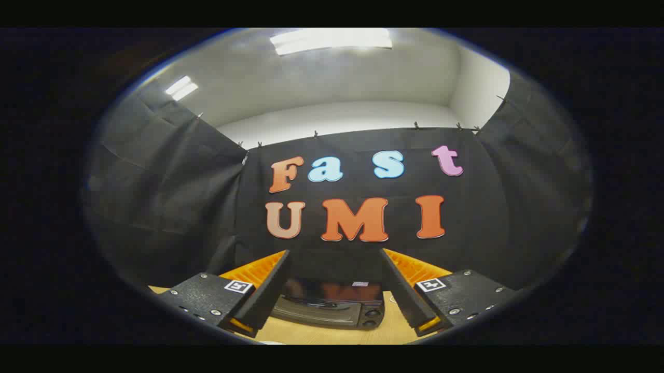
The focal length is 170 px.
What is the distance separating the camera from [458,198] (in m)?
0.790

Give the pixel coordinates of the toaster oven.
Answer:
(332, 308)

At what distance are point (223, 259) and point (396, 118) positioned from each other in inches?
95.69

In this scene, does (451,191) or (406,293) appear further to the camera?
(451,191)

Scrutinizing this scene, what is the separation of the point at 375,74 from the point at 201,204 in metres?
2.386

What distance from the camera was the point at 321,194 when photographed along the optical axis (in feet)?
3.432

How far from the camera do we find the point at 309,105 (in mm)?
2112

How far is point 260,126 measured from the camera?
6.970ft

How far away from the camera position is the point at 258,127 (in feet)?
6.984

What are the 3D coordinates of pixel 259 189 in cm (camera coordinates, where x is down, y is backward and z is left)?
(-3.1, -120.6, 59.4)

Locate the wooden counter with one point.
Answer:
(332,336)

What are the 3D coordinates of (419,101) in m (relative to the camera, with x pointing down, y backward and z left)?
(-1.573, -1.960, -1.235)

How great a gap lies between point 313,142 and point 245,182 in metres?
0.667

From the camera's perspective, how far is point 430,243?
2.519ft

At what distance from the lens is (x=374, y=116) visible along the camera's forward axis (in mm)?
1863

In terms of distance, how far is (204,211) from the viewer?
900 millimetres

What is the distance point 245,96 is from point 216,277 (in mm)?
2625

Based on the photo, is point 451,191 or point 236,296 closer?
point 236,296

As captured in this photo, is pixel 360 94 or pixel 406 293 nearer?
pixel 406 293
